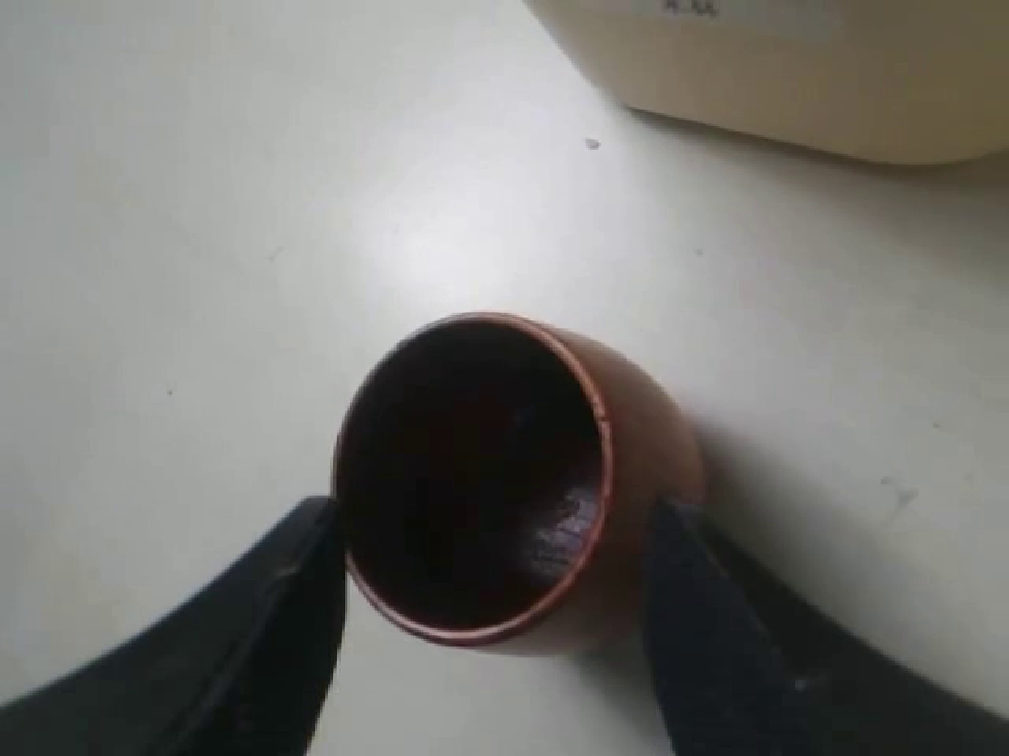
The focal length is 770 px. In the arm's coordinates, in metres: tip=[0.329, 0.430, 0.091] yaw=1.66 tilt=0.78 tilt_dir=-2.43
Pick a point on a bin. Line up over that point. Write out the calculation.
Bin: at (789, 71)
Spot straight below the gripper: (567, 551)
Error right in the picture ≈ 0.040 m
Error up in the picture ≈ 0.105 m
Picture right, in the arm's axes = (cos(yaw), sin(yaw)) = (cos(1.66), sin(1.66)) = (-0.089, 0.996)
Picture up, in the arm's axes = (-sin(yaw), cos(yaw)) = (-0.996, -0.089)
Move = error right · picture right + error up · picture up = 0.040 · (-0.089, 0.996) + 0.105 · (-0.996, -0.089) = (-0.108, 0.030) m
Goal = tip + move = (0.329, 0.430) + (-0.108, 0.030) = (0.221, 0.460) m
Length of the move = √((-0.108)² + 0.030²) = 0.112 m
Lined up already (within 0.02 m)? 0.112 ≥ 0.02, so no
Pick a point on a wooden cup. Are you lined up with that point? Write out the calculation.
Wooden cup: at (491, 474)
Spot straight below the gripper: (567, 551)
Error right in the picture ≈ -0.046 m
Error up in the picture ≈ 0.019 m
Picture right, in the arm's axes = (cos(yaw), sin(yaw)) = (cos(1.66), sin(1.66)) = (-0.089, 0.996)
Picture up, in the arm's axes = (-sin(yaw), cos(yaw)) = (-0.996, -0.089)
Move = error right · picture right + error up · picture up = -0.046 · (-0.089, 0.996) + 0.019 · (-0.996, -0.089) = (-0.015, -0.048) m
Goal = tip + move = (0.329, 0.430) + (-0.015, -0.048) = (0.314, 0.382) m
Length of the move = √((-0.015)² + (-0.048)²) = 0.050 m
Lined up (within 0.02 m)? 0.050 ≥ 0.02, so no
